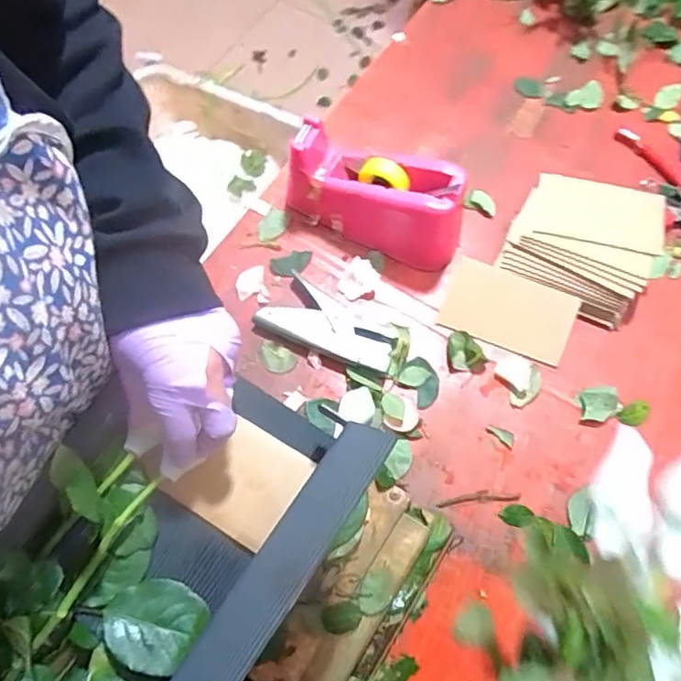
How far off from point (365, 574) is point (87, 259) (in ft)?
1.177

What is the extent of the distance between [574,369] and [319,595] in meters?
0.350

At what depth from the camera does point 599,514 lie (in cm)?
34.3

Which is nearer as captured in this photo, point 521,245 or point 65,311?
point 65,311

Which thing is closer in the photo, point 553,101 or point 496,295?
point 496,295

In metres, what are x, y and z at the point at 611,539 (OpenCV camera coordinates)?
(0.171, 0.125, 0.331)

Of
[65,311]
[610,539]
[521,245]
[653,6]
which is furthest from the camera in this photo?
[653,6]

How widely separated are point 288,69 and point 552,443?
175.3cm

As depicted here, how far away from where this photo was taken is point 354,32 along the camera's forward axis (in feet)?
5.920

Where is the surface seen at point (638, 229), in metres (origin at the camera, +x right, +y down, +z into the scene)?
(0.323, -0.119, 0.578)

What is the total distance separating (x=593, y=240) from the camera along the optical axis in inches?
22.82

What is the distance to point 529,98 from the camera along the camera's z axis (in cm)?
73.4

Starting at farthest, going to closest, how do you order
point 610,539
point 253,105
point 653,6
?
point 253,105, point 653,6, point 610,539

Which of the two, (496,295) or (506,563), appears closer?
(506,563)

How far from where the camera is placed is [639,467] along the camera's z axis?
0.358m

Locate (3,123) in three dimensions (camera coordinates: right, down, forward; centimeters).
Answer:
(-14.5, -9.4, 24.8)

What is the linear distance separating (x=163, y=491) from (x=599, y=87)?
709 mm

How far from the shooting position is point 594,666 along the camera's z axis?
0.305m

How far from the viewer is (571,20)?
0.757m

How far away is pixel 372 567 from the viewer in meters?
0.501

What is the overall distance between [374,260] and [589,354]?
26.2 centimetres

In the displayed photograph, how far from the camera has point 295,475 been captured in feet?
1.416

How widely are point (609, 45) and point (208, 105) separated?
885 mm
